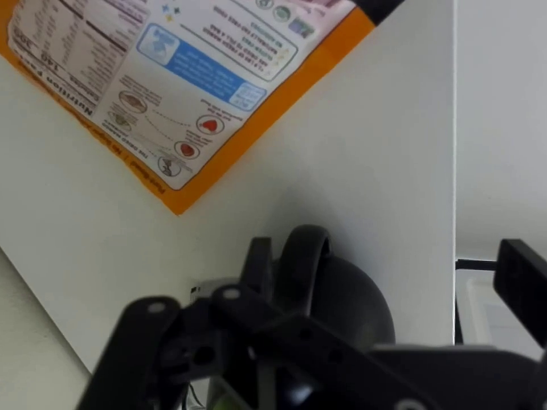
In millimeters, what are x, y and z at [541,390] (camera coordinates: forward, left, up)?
(69, -46, -32)

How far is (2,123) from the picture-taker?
0.949 ft

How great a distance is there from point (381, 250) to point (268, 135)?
0.348 ft

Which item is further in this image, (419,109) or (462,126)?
(462,126)

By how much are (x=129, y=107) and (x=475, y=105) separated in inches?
16.54

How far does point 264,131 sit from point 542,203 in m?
0.474

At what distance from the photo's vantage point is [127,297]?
1.189 feet

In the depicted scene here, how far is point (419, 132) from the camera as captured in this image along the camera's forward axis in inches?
8.76

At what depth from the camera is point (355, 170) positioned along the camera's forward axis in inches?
9.59

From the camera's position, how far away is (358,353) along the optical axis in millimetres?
85

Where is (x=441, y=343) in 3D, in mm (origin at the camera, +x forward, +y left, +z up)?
(307, -127, -105)

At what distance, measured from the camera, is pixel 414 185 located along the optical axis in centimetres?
24.0

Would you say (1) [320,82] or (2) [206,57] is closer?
(2) [206,57]

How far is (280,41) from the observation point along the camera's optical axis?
19.4 cm

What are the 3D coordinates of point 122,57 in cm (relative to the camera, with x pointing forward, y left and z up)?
(20.9, 7.3, 7.2)

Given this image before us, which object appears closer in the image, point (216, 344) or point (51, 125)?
point (216, 344)

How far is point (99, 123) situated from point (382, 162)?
172 mm

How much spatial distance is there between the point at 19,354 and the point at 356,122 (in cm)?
36.1

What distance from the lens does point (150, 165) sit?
0.906 ft

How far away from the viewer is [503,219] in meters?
0.562

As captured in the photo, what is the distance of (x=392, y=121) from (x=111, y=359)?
0.182 metres

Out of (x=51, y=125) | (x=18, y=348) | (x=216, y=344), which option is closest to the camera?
(x=216, y=344)

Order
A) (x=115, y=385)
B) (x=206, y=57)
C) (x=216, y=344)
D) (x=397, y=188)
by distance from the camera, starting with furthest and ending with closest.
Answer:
(x=397, y=188), (x=206, y=57), (x=216, y=344), (x=115, y=385)
